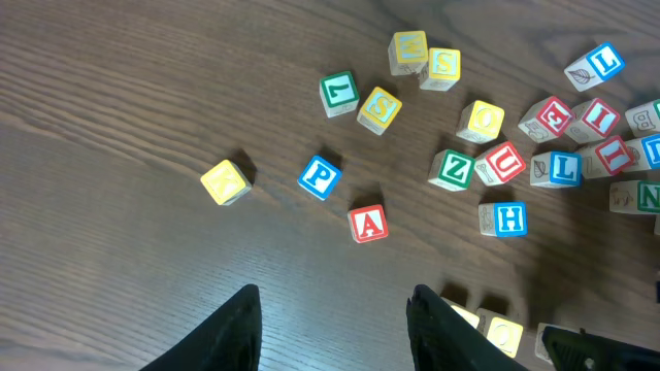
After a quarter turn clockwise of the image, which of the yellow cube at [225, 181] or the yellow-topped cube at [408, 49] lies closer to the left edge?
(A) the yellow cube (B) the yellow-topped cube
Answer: A
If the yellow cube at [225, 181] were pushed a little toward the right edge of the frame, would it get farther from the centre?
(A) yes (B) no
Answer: B
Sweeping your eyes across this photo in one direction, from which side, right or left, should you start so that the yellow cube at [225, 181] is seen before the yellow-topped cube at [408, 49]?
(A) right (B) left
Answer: B
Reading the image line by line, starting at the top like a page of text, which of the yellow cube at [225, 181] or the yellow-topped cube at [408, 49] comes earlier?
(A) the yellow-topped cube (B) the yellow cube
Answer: A
